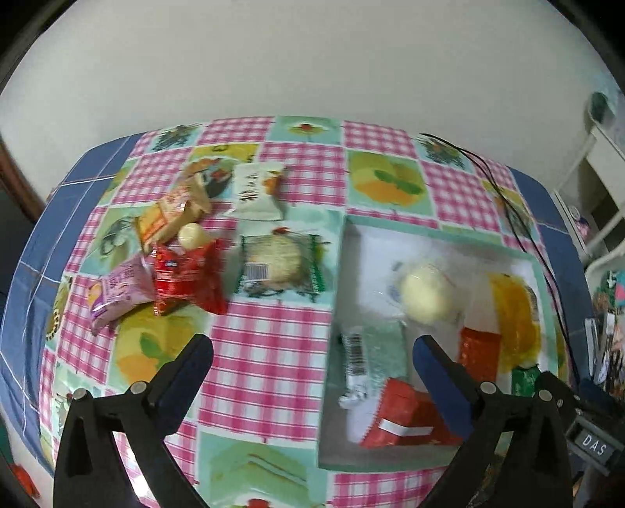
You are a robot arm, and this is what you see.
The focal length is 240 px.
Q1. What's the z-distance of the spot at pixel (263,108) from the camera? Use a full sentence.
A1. Relative to the camera, the spot at pixel (263,108) sits at a depth of 14.4 inches.

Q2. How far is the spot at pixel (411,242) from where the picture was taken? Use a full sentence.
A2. The camera's distance to the spot at pixel (411,242) comes out to 9.9 inches.

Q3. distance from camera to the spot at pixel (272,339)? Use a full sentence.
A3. In this image, the depth of the spot at pixel (272,339) is roughly 8.2 inches.

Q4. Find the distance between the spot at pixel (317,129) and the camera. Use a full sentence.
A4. In camera coordinates, the spot at pixel (317,129) has a depth of 13.9 inches.

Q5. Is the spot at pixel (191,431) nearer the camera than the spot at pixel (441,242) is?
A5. Yes.

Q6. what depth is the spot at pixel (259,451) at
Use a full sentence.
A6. The distance between the lens and the spot at pixel (259,451) is 6.2 inches.

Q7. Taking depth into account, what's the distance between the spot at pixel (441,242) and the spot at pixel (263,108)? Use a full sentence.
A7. A string stretched from the spot at pixel (441,242) to the spot at pixel (263,108) would measure 14.8 inches.

